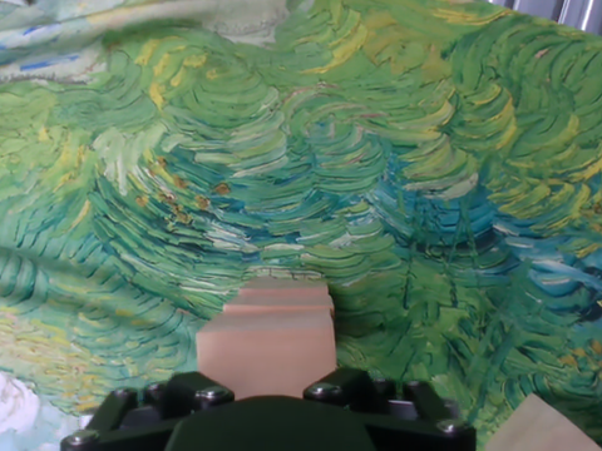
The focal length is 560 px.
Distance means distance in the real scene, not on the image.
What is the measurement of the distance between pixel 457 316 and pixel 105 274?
0.957 ft

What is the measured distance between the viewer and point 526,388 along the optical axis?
463 mm

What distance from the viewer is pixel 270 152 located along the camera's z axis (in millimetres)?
472

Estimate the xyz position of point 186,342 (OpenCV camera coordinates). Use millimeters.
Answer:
(-95, 97, 468)

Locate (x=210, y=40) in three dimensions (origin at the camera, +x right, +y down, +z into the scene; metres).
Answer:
(-0.077, -0.157, 0.477)

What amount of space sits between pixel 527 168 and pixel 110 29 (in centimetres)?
36.2

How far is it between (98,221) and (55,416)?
167mm

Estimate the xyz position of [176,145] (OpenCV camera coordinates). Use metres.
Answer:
(-0.105, -0.067, 0.474)

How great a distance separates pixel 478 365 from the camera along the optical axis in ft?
1.521

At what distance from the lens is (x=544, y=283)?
0.465 meters

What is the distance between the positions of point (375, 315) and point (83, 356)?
246mm

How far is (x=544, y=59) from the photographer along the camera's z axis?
1.547ft

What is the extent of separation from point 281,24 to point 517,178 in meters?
0.232

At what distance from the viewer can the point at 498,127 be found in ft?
1.541

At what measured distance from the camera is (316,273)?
1.537 feet

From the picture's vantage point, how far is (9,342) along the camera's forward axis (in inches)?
18.56

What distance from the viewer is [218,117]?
18.68 inches

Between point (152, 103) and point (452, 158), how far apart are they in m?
0.255
